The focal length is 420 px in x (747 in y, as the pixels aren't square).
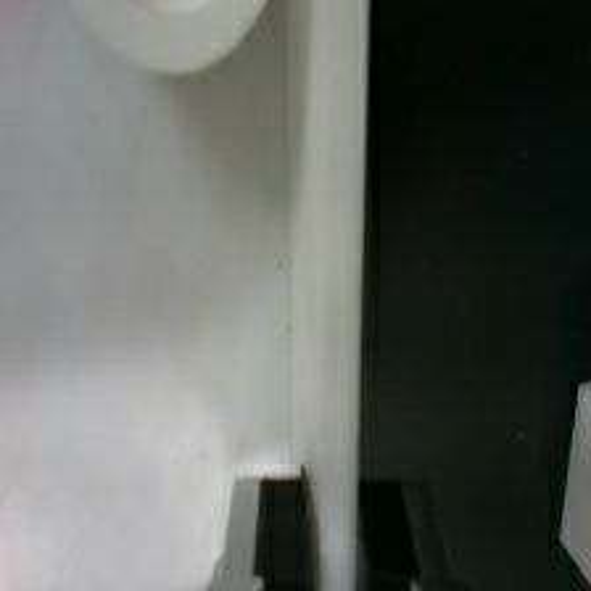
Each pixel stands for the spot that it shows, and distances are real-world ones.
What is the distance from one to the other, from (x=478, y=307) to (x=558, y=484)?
0.154ft

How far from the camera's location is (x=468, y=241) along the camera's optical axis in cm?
10.1

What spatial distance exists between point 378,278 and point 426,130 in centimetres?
2.1

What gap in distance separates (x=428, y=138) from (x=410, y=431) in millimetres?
42

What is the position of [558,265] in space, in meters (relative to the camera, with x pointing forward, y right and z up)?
(0.109, 0.067, 0.004)

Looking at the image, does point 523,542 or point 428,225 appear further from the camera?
point 523,542

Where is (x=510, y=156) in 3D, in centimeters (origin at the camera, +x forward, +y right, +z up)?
(9.9, 5.0, 1.8)

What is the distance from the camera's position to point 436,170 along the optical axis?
0.313ft

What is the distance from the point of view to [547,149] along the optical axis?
0.332 ft

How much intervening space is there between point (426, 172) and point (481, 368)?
0.036 m

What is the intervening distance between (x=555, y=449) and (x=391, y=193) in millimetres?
71

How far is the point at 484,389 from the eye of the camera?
0.111 meters

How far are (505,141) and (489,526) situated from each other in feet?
0.206

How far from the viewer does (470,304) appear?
10.5cm

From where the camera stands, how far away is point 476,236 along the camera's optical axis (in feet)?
0.333

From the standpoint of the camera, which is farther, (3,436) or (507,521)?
(507,521)

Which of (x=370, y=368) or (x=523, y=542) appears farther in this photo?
(x=523, y=542)

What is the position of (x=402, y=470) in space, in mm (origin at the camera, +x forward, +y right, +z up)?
(110, 27, -27)

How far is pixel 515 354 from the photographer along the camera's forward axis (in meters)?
0.111

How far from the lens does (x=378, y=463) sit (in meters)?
0.108

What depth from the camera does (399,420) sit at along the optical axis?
0.350 feet
